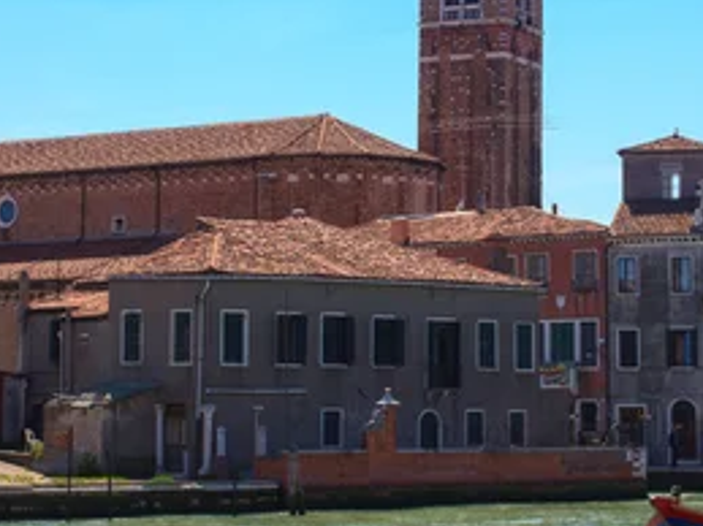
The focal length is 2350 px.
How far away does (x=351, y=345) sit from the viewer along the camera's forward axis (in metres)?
51.5

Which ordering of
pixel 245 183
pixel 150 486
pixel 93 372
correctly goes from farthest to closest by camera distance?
pixel 245 183, pixel 93 372, pixel 150 486

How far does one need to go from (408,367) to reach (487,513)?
7.85 meters

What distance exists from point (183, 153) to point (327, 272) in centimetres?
1676

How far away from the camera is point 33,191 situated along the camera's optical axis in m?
67.9

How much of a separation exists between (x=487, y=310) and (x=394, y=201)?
1288 centimetres

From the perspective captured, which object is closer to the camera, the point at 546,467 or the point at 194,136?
the point at 546,467

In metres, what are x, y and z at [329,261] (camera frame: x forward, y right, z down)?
(52.25, -0.48, -0.03)

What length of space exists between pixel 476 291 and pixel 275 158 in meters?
12.9

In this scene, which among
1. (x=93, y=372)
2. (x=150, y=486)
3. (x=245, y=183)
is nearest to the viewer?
(x=150, y=486)

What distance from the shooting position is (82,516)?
141 ft

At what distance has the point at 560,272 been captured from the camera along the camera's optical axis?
5983 centimetres

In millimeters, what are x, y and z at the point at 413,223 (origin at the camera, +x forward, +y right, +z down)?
(64185, 1703, -1073)

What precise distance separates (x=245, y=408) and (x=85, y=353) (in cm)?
579

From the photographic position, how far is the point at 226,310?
164ft

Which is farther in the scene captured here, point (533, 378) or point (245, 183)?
point (245, 183)

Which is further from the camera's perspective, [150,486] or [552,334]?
[552,334]

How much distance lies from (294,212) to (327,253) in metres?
6.45

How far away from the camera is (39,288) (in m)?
60.7

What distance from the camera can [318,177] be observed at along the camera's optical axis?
6514cm

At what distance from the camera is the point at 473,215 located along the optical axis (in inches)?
2504

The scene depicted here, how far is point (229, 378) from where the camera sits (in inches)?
1962

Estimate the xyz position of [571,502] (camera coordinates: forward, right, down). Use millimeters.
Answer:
(49209, 4596, 5021)
